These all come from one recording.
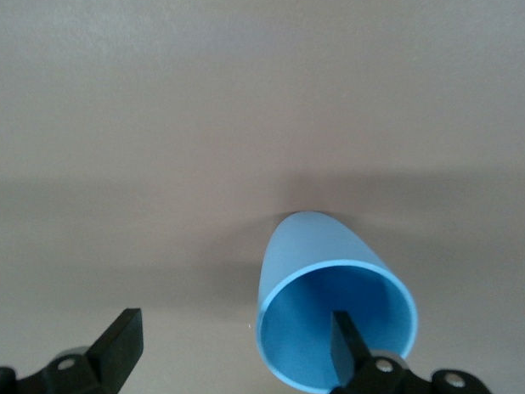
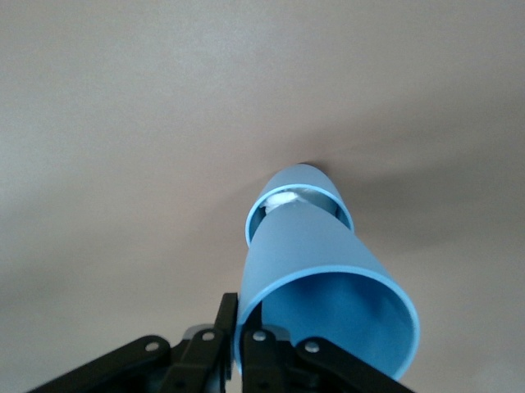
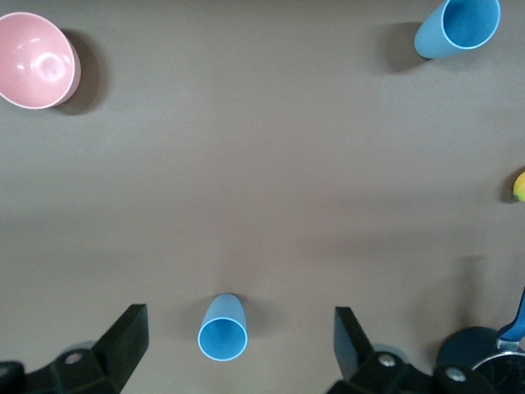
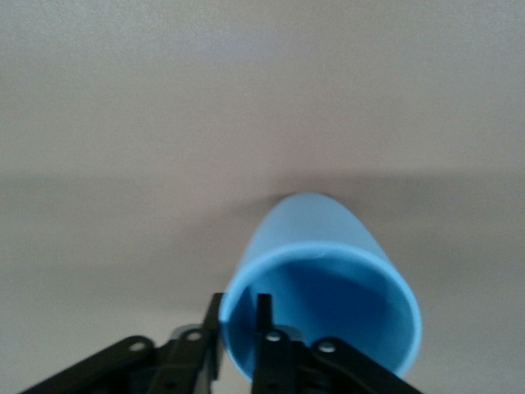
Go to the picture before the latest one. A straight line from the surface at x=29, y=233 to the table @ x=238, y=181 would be 39.7 cm long.
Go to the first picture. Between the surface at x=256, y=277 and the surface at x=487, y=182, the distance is 18.8 cm.
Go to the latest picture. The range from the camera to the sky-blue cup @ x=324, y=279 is 22.0 cm.
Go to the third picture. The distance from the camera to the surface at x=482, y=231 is 58.6 cm.
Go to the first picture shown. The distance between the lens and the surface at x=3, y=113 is 23.3 cm.
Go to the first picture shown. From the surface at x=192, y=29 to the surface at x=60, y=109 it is 10.9 cm.
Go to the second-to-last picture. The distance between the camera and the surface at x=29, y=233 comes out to 57.6 cm.
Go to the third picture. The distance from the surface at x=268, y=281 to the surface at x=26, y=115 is 51.5 cm.
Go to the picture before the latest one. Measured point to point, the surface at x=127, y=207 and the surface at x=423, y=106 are 54.9 cm apart.
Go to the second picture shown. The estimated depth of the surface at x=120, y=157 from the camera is 34.0 cm.
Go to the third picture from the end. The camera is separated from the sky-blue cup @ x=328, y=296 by 20.0 cm.
